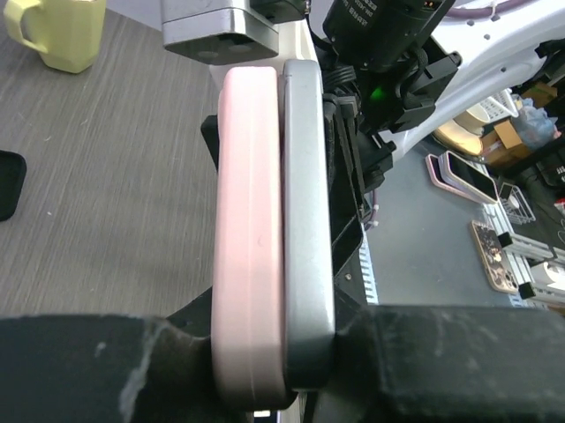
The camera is 366 millimetres above the table.
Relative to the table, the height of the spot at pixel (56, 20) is 82 millimetres.
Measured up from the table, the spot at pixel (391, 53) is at 286 millimetres.
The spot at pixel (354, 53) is 274 millimetres above the table.
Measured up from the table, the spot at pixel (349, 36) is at 281 millimetres.
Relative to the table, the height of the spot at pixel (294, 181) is 320 millimetres.
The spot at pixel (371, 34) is 291 millimetres above the table.
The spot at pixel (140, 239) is 0 millimetres above the table.
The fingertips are 245 millimetres off the table.
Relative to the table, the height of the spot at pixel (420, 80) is 264 millimetres.
